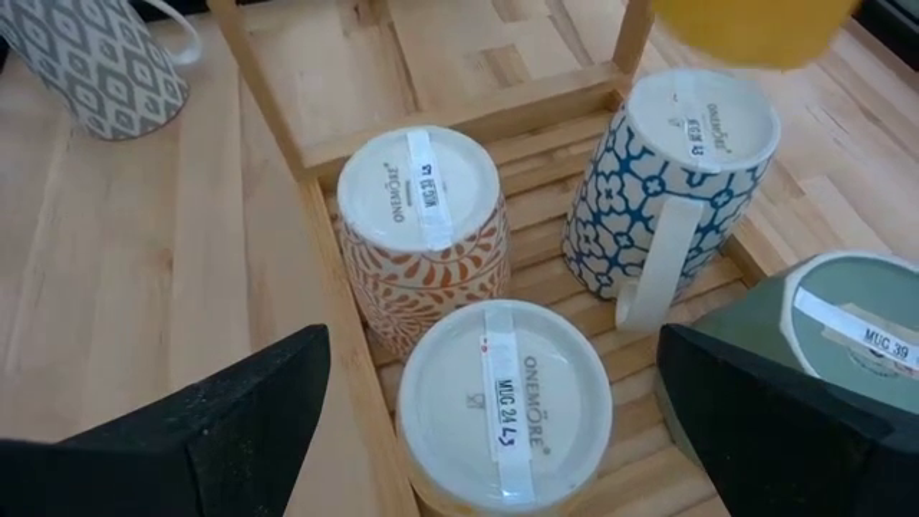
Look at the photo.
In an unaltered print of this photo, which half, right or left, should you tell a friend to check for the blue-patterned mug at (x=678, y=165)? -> Right
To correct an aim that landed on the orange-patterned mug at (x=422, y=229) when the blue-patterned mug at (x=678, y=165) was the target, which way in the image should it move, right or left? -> Right
